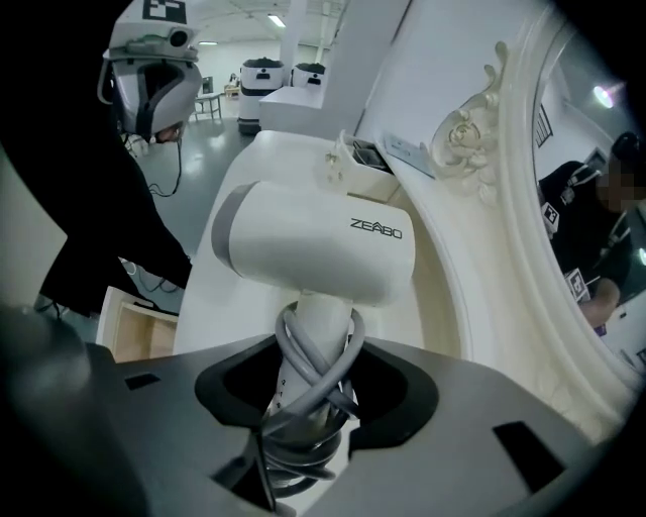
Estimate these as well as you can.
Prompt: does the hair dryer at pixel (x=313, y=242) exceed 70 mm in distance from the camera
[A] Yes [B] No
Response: A

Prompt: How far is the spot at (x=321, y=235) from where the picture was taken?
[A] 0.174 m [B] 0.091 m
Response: B

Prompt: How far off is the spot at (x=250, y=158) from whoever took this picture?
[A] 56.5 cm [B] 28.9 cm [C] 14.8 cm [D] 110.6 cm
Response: B

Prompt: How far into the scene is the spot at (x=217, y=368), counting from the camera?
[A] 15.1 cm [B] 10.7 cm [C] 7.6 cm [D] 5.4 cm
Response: D

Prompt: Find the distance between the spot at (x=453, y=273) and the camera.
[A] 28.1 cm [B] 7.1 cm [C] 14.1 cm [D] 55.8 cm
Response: C

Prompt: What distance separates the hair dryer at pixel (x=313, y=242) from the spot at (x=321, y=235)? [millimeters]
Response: 6 mm

